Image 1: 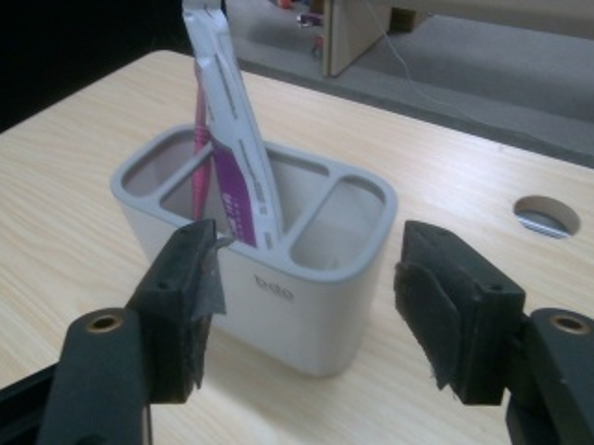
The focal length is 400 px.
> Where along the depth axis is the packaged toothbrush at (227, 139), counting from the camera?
21.3 centimetres
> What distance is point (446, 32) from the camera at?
210.4 centimetres
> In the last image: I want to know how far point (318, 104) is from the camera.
47.3 centimetres
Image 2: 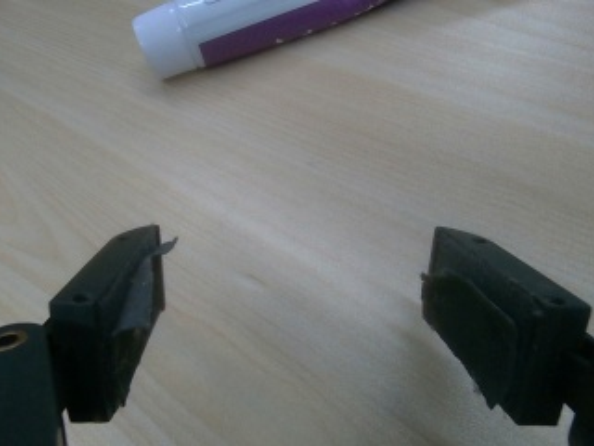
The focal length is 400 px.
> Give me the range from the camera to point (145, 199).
15.4 centimetres
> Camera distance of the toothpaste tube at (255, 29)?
17.0 centimetres
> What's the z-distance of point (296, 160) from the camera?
15.5 centimetres
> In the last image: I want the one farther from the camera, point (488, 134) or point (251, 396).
point (488, 134)
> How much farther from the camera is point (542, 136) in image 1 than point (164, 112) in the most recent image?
132.8 centimetres
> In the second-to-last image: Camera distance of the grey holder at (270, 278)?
18.0 centimetres
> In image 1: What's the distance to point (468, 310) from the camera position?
7.3 centimetres
